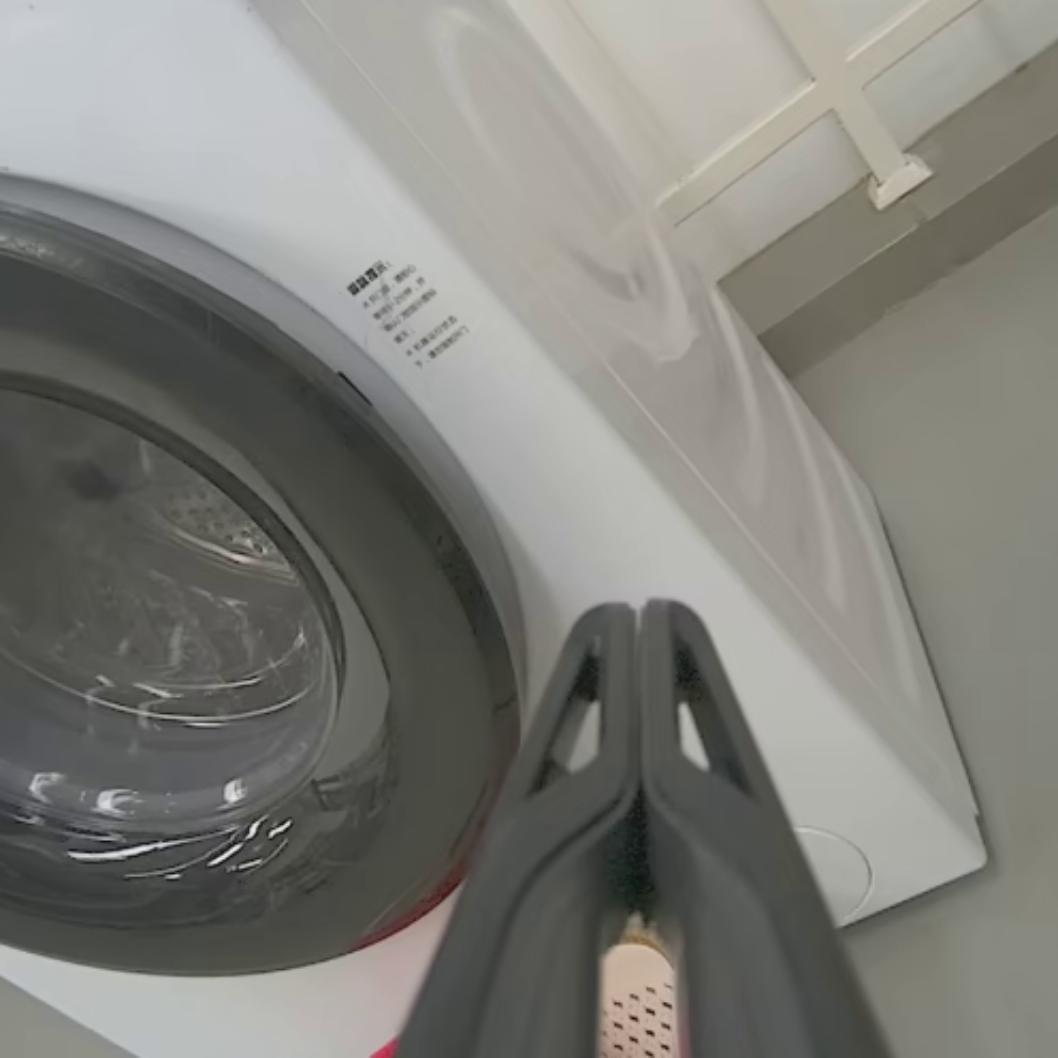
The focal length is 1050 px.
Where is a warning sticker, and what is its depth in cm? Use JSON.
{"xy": [393, 286], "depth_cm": 42.6}
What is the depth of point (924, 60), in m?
1.32
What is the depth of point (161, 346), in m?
0.40
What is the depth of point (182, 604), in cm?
57.6
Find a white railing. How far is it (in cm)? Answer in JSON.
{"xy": [837, 62], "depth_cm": 121.3}
